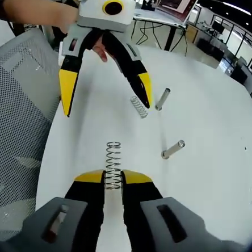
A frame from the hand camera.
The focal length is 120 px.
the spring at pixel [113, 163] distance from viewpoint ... 18.8 cm
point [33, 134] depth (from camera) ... 18.0 cm
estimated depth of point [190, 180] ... 19.1 cm
